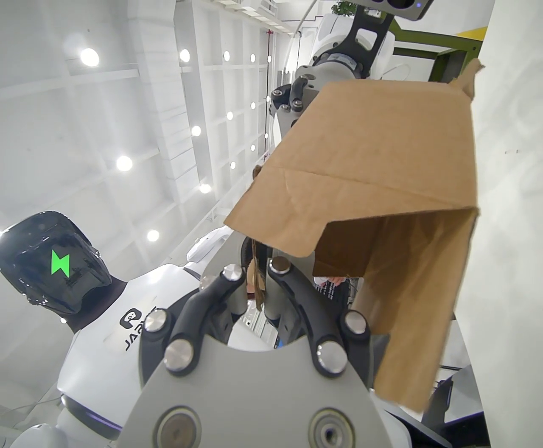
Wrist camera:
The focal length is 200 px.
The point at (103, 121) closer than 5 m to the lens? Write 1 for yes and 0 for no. 1
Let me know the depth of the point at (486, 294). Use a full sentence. Relative to the camera, the point at (486, 294) sits at a depth of 0.26 m.
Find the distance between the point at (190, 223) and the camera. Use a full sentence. The distance between the lens and the point at (190, 223) is 4.89 m.
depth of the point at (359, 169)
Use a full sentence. The point at (359, 169) appears at a camera distance of 0.07 m.
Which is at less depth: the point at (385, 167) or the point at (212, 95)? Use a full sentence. Of the point at (385, 167) and the point at (212, 95), the lower depth value goes to the point at (385, 167).
